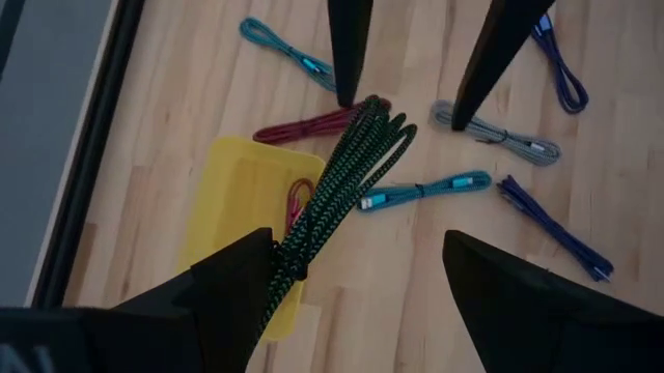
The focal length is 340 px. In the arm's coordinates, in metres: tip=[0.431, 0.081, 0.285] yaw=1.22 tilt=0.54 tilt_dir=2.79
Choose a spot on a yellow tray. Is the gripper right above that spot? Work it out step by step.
Yellow tray: pixel (252, 170)
Where the gripper would land: (343, 253)
Gap right in the image ≈ -0.109 m
Gap up in the image ≈ 0.099 m
Image right, in the arm's axes = (cos(yaw), sin(yaw)) = (cos(1.22), sin(1.22)) = (0.344, 0.939)
Image up, in the arm's axes = (-sin(yaw), cos(yaw)) = (-0.939, 0.344)
Move = gap right * image right + gap up * image up = -0.109 * (0.344, 0.939) + 0.099 * (-0.939, 0.344) = (-0.130, -0.068) m
New position = tip + move = (0.431, 0.081) + (-0.130, -0.068) = (0.301, 0.013) m
Distance to move = sqrt((-0.130)^2 + (-0.068)^2) = 0.147 m
Lined up (within 0.02 m)? 0.147 >= 0.02, so no
